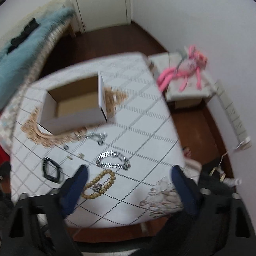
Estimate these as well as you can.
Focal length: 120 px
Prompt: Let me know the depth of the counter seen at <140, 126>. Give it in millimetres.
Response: 309

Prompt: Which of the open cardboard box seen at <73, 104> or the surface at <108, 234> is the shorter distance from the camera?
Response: open cardboard box seen at <73, 104>

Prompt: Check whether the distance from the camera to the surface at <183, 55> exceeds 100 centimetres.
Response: nope

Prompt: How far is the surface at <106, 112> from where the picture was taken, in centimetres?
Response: 32.1

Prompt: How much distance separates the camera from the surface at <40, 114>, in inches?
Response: 10.4

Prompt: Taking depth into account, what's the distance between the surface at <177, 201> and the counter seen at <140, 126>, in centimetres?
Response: 21.0

